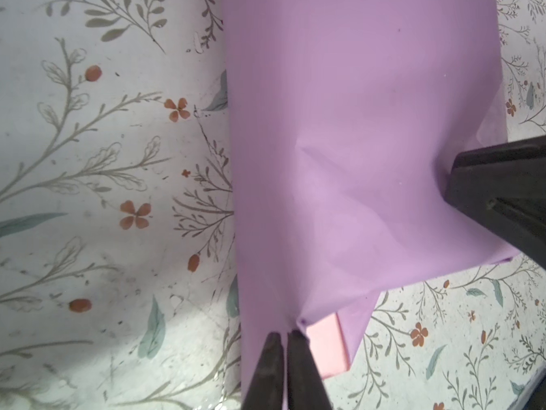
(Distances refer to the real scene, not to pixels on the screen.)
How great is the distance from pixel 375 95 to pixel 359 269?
0.059 metres

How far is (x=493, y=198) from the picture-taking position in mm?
101

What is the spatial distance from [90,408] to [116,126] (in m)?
0.120

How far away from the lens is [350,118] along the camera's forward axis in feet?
0.306

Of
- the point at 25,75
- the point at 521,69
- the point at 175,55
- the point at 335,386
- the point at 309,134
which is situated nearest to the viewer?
the point at 309,134

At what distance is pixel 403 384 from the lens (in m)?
0.204

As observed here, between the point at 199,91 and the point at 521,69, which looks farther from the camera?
the point at 521,69

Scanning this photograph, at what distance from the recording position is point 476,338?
241mm

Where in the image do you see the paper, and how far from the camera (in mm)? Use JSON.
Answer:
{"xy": [343, 119], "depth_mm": 92}

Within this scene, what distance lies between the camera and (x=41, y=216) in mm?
123

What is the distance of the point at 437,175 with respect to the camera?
111 millimetres

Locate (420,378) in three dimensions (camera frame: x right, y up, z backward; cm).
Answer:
(11.6, -12.6, -21.2)

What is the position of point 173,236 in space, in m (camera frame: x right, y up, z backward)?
(-0.050, -0.014, -0.143)

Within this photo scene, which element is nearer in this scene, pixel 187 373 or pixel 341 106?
pixel 341 106

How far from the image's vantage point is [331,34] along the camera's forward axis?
3.59 inches

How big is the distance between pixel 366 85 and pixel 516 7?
0.361 metres

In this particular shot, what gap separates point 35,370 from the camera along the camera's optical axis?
0.122 meters

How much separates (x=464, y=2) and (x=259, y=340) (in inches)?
6.98
